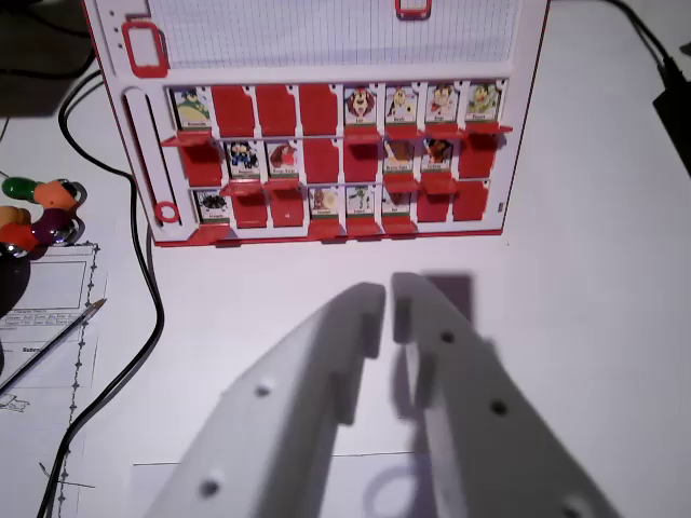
[INFO] object width the small picture card at (x=361, y=99): 2.3 cm.
